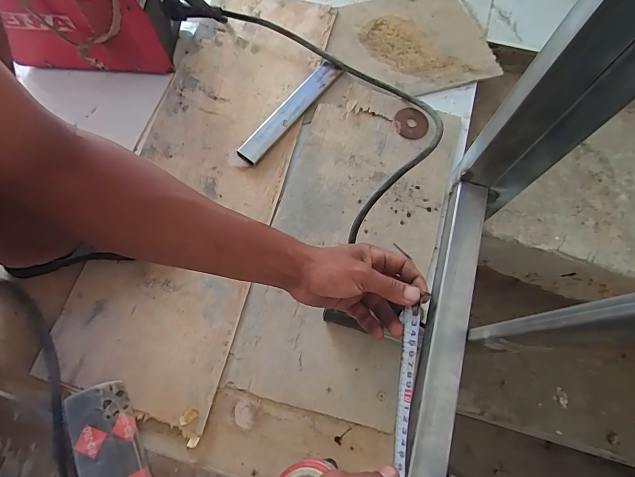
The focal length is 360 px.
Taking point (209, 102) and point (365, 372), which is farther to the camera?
point (209, 102)

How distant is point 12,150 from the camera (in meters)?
0.258

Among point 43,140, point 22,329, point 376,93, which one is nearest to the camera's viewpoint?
point 43,140

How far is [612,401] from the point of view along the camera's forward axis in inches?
27.18

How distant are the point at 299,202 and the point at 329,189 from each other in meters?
0.048

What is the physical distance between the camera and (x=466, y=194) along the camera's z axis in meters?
0.408

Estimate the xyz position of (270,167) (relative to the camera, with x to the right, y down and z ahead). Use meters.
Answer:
(-0.071, -0.107, 0.544)

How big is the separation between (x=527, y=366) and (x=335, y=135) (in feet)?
1.955

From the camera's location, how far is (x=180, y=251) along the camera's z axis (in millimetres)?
338

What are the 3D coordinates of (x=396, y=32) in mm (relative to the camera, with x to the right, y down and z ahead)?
(142, -369, 644)

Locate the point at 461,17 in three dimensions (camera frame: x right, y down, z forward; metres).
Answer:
(0.265, -0.405, 0.661)

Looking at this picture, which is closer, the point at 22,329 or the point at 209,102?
the point at 22,329

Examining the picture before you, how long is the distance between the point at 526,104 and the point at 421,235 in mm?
245

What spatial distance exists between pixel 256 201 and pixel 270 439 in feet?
1.024

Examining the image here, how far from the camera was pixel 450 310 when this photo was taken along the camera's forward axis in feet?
1.183

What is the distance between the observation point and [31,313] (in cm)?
46.7

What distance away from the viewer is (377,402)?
1.442 feet

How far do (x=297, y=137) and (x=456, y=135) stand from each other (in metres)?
0.255

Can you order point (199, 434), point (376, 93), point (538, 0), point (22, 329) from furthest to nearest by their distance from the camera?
1. point (538, 0)
2. point (376, 93)
3. point (22, 329)
4. point (199, 434)

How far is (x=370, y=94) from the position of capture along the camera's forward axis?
1.898 feet

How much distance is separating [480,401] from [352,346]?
0.392 metres

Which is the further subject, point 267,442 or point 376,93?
point 376,93

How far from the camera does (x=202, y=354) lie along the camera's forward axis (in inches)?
17.86
